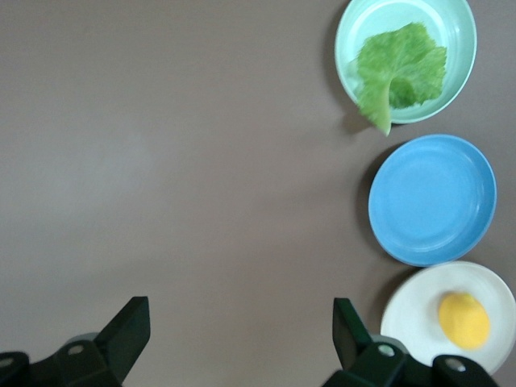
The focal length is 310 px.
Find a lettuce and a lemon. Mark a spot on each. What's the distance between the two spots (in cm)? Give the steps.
Lettuce: pixel (400, 62), depth ≈ 42.7 cm
Lemon: pixel (464, 322), depth ≈ 46.3 cm
Difference across the image ≈ 39.0 cm
Depth difference = 46.3 - 42.7 = 3.6 cm
Total distance = √(difference across the image² + depth difference²) = √(39.0² + 3.6²) = 39.2 cm
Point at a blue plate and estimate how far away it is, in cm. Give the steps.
Pixel: (432, 195)
Opposite edges: (432, 135), (432, 264)
Apparent size = 264 - 135 = 129 px
True size ≈ 19.8 cm
Depth = focal length · true size / apparent size = 310 · 19.8 / 129 = 47.6 cm
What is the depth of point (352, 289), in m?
0.500
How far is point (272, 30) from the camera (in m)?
0.432
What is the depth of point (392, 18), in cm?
43.2
